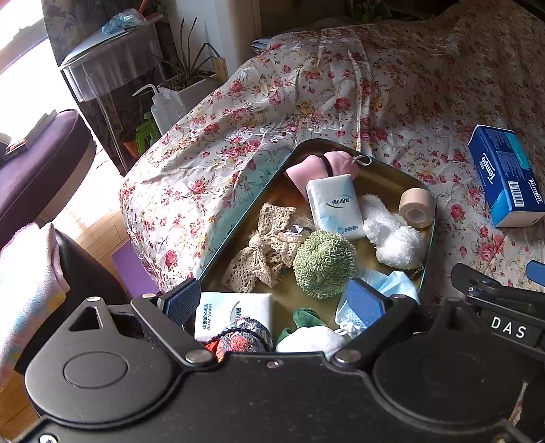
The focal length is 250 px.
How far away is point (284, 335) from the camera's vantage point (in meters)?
0.211

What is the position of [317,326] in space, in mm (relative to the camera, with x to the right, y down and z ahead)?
(33, 81, 185)

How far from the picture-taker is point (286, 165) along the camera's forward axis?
11.99 inches

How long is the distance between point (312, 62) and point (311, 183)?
22.8cm

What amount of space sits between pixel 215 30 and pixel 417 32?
524 mm

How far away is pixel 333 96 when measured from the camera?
14.22 inches

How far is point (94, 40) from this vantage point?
0.422 meters

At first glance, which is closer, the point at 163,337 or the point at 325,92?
the point at 163,337

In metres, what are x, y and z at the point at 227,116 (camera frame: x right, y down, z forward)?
(-0.078, -0.173, 0.388)

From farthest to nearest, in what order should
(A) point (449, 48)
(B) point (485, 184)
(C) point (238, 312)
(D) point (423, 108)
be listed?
(A) point (449, 48) → (D) point (423, 108) → (B) point (485, 184) → (C) point (238, 312)

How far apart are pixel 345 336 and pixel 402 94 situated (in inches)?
14.69

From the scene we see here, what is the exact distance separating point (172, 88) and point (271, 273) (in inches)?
21.05

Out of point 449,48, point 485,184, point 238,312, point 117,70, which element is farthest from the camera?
point 117,70

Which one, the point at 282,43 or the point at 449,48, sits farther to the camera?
the point at 449,48

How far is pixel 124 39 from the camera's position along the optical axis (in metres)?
0.439

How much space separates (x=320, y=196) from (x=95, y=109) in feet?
2.960

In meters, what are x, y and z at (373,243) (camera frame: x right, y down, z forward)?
(0.102, 0.022, 0.252)

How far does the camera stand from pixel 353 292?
0.391 feet

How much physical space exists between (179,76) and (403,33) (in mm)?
586

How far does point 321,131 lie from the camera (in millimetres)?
373

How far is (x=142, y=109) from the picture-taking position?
0.736 m

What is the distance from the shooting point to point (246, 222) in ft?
0.894

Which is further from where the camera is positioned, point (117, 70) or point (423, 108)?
point (117, 70)
